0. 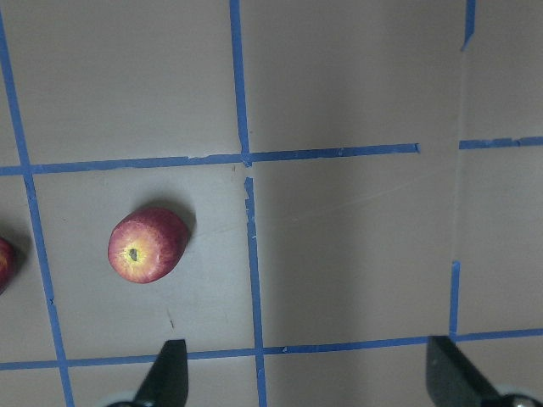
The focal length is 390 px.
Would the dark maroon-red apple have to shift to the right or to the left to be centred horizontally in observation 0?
right
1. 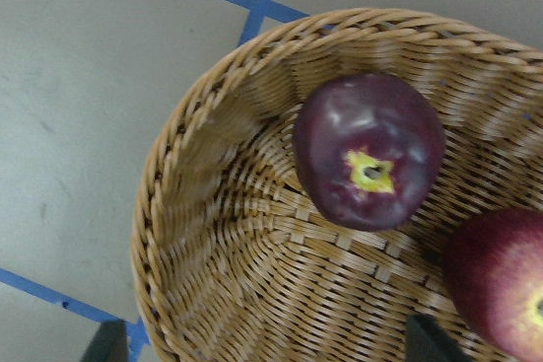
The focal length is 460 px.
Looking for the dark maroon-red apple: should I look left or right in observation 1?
right
